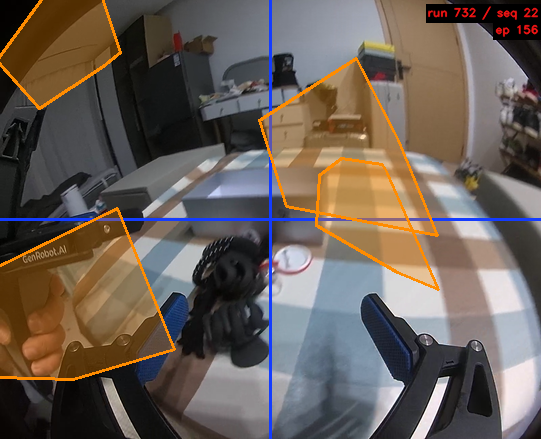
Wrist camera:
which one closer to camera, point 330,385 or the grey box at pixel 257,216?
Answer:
point 330,385
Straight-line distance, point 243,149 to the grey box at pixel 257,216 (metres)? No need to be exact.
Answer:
1.89
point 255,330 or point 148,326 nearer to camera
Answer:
point 148,326
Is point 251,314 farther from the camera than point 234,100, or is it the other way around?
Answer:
point 234,100
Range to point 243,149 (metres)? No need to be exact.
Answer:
1.91
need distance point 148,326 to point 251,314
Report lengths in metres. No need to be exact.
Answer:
0.07
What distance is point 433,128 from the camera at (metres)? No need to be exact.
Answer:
1.44
